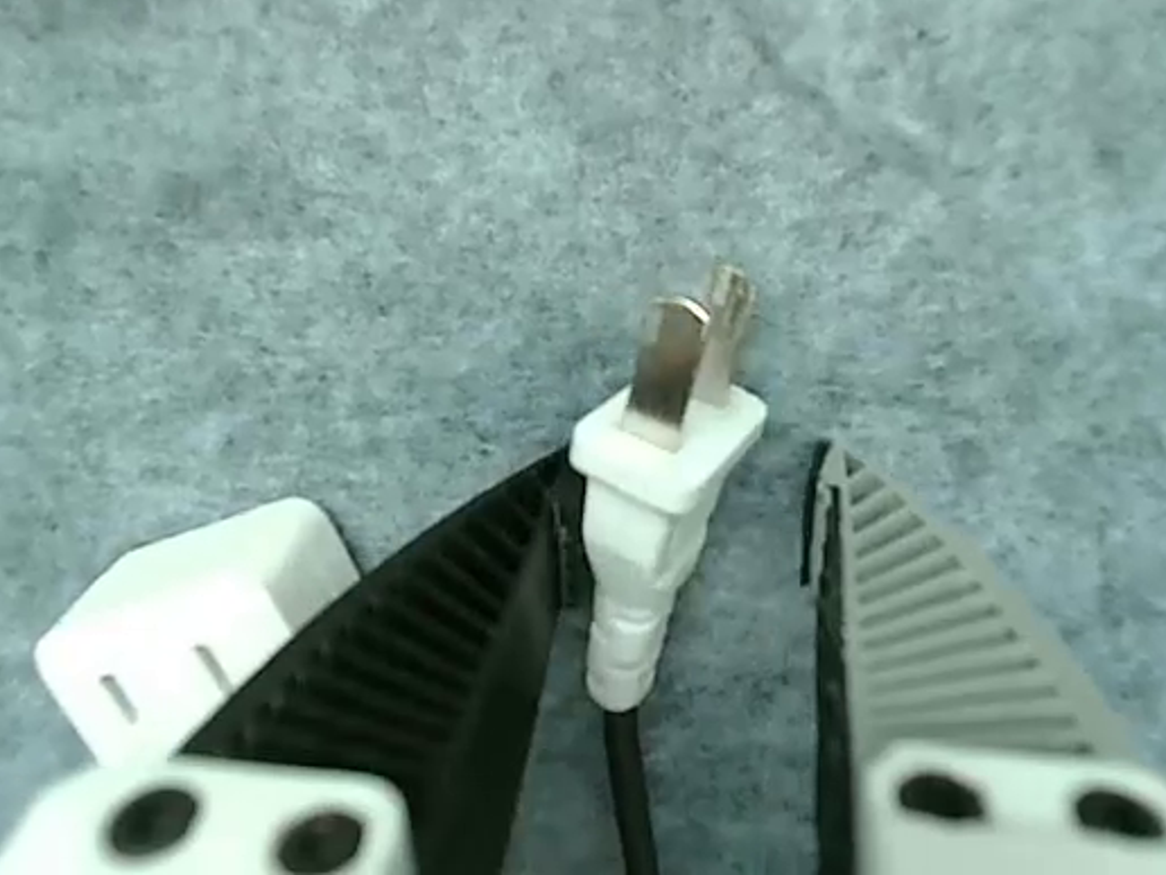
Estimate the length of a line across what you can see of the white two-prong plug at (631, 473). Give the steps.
Actual size: about 1.7 cm
Edges: (572, 448), (714, 508)
Apparent size = sqrt((714 - 572)^2 + (508 - 448)^2) = 154 px
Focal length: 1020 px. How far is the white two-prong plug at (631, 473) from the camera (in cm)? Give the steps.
Depth = focal length * actual size / apparent size = 1020 * 1.7 / 154 = 11.3 cm
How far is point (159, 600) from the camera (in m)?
0.108
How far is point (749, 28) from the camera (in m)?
0.107
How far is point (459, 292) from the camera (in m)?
0.115
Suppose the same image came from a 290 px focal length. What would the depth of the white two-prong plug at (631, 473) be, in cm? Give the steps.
Depth = focal length * actual size / apparent size = 290 * 1.7 / 154 = 3.2 cm
